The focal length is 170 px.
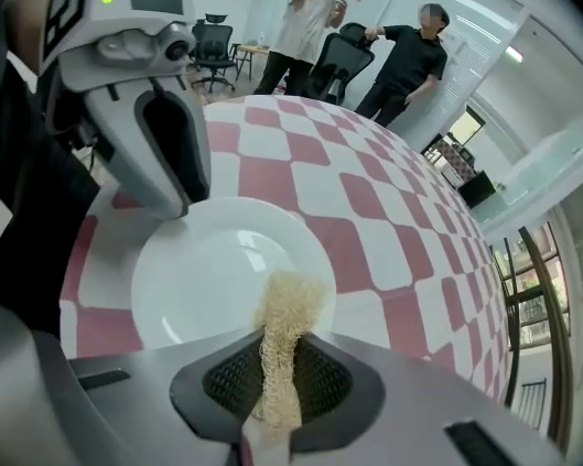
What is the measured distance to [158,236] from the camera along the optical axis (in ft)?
0.35

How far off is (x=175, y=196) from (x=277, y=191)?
104mm

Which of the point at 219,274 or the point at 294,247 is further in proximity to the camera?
the point at 294,247

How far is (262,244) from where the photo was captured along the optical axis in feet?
0.45

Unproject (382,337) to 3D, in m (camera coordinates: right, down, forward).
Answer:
(0.087, 0.098, 0.127)

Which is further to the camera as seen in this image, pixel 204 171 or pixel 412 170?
pixel 412 170

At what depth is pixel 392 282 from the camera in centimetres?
16.2

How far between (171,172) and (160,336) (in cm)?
11.2

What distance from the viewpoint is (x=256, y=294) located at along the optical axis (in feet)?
0.38

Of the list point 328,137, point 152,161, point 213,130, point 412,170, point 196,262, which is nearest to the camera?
point 152,161

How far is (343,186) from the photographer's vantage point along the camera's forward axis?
219mm

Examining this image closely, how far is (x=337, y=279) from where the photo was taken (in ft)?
0.47

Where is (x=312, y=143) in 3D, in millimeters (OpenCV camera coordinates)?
(35, -150, 257)

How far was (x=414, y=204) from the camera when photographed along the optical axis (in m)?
0.27

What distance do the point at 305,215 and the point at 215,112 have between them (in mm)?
249

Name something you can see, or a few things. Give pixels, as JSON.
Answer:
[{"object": "beige mesh scrubber", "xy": [290, 307]}]

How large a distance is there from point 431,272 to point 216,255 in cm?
27.4

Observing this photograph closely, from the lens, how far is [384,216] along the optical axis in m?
0.21
